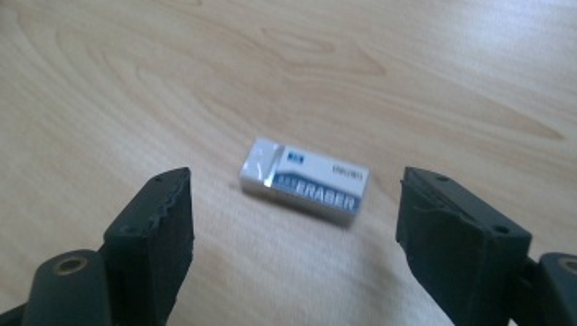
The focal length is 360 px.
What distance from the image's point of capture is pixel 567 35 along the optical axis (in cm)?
16.8

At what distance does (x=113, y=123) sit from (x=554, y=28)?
20.1 cm

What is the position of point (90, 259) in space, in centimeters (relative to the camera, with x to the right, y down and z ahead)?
(-3.7, 1.8, 6.3)

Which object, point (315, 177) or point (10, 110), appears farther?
point (10, 110)

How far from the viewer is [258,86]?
15.7 cm

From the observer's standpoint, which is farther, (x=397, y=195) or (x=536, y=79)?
(x=536, y=79)

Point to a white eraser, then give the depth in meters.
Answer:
[305, 182], 0.127 meters

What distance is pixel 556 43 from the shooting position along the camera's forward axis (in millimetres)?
166

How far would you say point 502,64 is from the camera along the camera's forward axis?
0.16 metres

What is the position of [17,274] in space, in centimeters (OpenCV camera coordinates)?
(-9.7, 4.0, 11.9)

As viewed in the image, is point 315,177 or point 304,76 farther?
point 304,76

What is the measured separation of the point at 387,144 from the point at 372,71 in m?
0.04

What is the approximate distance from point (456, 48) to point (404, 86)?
0.109 ft

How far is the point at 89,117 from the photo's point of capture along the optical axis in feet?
0.49

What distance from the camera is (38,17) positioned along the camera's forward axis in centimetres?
18.0

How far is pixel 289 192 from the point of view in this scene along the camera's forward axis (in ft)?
0.41

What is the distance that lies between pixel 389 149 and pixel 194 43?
103mm

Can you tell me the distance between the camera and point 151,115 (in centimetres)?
15.0
